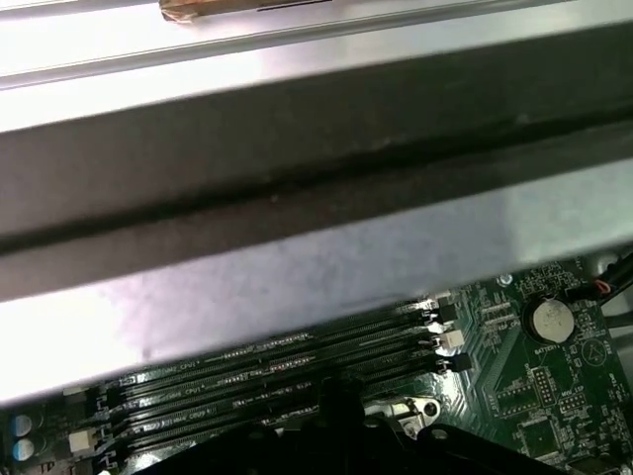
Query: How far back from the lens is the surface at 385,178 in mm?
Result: About 30 mm.
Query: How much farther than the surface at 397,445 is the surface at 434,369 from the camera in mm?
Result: About 83 mm further away.
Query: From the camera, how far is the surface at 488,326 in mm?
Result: Looks like 182 mm.
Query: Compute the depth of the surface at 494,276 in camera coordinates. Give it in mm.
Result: Roughly 30 mm from the viewpoint.
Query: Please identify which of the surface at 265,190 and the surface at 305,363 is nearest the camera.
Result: The surface at 265,190 sits closer.
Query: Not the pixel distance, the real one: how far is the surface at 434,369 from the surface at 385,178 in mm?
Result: About 159 mm apart.
